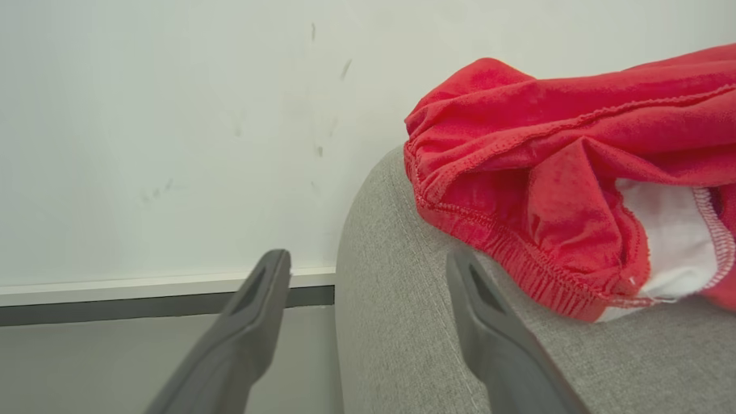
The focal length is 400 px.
Given the spot at pixel 190,407 and the spot at pixel 708,412, return the one farther from the camera. Reply in plain English.
=> The spot at pixel 708,412 is further.
Between the spot at pixel 314,316 and the spot at pixel 637,297, which is at greater depth? Reply in plain English.
=> The spot at pixel 314,316, I'd say.
I'm checking: the spot at pixel 576,313 further than 0.07m from the camera? Answer yes or no.
=> Yes.
